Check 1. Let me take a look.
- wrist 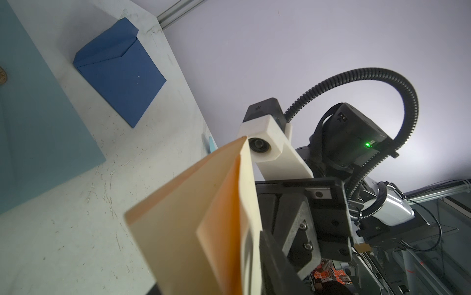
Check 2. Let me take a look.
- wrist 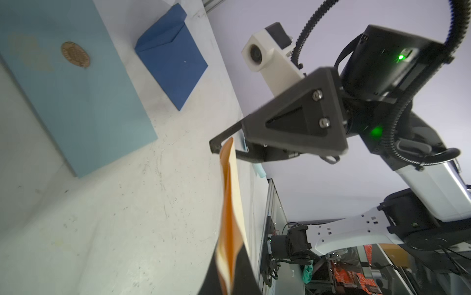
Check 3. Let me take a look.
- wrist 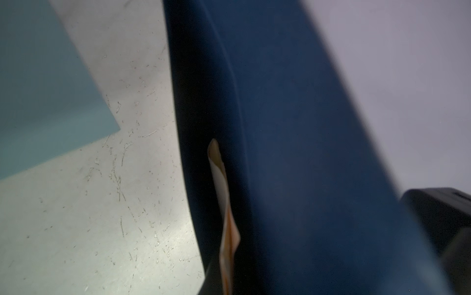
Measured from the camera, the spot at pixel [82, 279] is 162 millimetres away.
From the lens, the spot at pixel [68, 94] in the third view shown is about 157 millimetres away.
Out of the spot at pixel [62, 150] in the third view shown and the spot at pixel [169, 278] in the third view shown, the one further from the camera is the spot at pixel [169, 278] in the third view shown.
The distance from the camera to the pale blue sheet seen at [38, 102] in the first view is 178 millimetres.
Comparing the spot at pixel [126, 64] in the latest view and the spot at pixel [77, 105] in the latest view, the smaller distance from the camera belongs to the spot at pixel [77, 105] in the latest view.
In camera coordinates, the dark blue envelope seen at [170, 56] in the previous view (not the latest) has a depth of 331 millimetres.
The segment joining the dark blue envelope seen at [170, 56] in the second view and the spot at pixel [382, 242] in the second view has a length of 568 millimetres.
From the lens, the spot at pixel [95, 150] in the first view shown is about 219 millimetres away.
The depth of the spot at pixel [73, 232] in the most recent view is 159 millimetres.
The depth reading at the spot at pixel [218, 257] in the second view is 73 millimetres.
